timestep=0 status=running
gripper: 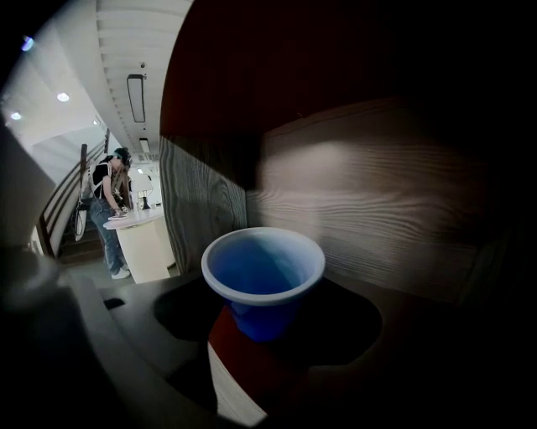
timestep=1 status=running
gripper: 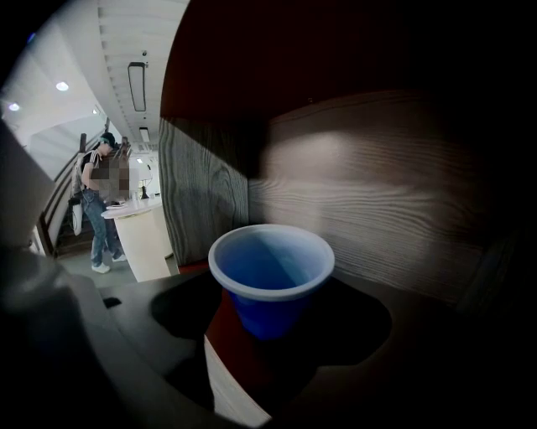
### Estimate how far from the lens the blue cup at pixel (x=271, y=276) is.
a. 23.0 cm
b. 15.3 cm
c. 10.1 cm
c.

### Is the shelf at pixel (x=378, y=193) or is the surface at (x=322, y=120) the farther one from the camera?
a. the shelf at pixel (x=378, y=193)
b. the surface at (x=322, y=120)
b.

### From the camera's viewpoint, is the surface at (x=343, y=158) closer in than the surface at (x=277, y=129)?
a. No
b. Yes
b.

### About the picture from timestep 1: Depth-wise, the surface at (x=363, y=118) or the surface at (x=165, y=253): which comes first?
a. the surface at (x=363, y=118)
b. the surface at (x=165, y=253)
a.

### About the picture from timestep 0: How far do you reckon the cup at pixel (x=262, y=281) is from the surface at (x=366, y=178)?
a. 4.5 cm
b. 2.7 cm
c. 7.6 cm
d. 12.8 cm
d.

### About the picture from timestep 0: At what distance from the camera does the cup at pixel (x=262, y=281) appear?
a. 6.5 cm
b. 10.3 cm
b.

